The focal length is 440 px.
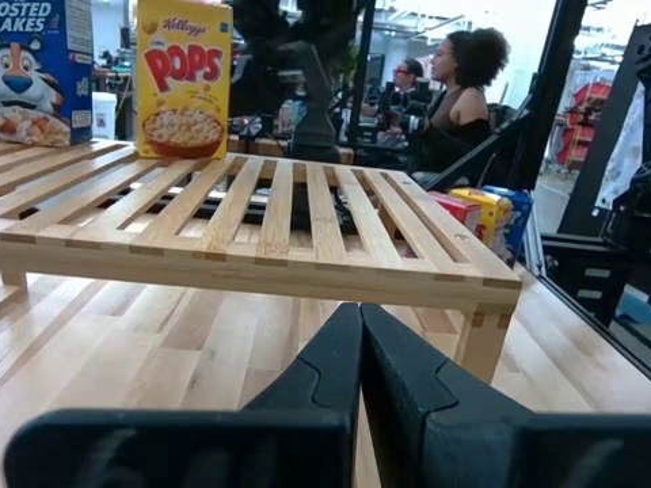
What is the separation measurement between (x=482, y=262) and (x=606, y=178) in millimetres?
3779

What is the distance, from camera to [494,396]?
0.06 metres

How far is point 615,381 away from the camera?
0.43m

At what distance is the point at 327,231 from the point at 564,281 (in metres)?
0.71

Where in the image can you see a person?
[463, 82]

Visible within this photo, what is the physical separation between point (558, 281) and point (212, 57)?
0.72 meters

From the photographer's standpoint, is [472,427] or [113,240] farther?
[113,240]

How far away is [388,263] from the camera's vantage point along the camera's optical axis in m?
0.20

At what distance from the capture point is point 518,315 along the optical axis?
548 mm

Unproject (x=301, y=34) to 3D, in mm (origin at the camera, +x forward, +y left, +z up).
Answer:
(464, 25, 222)

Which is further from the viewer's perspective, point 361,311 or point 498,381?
point 498,381

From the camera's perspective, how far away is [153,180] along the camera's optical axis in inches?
11.58

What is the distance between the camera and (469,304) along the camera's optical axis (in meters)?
0.21

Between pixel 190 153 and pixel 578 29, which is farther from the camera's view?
pixel 578 29

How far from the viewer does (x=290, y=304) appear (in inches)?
20.02

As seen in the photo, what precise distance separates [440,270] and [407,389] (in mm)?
144

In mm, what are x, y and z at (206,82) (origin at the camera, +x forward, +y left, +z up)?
(341, 92, 126)

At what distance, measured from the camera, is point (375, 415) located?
0.278ft
